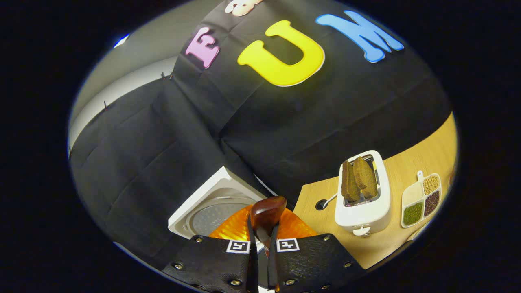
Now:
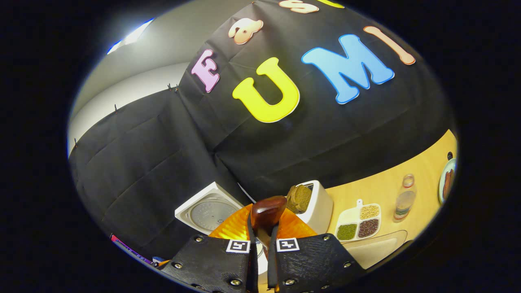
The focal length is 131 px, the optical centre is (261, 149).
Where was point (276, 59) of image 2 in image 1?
[287, 21]
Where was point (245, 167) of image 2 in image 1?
[261, 151]
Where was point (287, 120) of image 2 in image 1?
[310, 85]
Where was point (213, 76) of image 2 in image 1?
[211, 49]
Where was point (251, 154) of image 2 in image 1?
[268, 132]
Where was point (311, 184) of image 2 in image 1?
[368, 155]
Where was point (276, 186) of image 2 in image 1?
[303, 170]
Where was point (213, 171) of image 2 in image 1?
[221, 160]
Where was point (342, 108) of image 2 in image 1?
[374, 68]
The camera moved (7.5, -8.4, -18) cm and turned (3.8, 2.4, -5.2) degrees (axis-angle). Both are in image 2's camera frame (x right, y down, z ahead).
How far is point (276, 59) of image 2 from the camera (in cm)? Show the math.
Same point in image 1: (287, 21)
Lens distortion: too large to triangulate
Depth: about 48.0 cm
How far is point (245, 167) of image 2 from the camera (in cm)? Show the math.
Same point in image 1: (261, 151)
Lens distortion: small
Without the rotation = (261, 151) rotated by (-3.8, -2.4, 5.2) degrees = (255, 159)
Parallax in x = 255 - 245 = 10 px
Pixels from centre = 255 - 261 = -6 px
Depth = (focal length * move right - pixels from centre * move ahead) / parallax = (131 * 7.5 - (-6) * (-18)) / 10 = (982.5 - 108) / 10 = 874.5 / 10 = 87.5 cm
